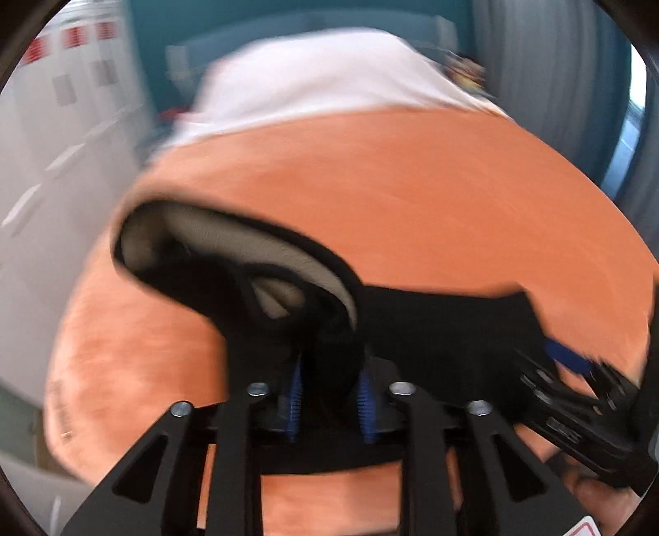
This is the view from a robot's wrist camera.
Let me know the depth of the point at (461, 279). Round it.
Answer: 33 centimetres
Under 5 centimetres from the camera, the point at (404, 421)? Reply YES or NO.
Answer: NO
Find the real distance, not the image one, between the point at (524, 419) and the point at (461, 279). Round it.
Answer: 21 centimetres
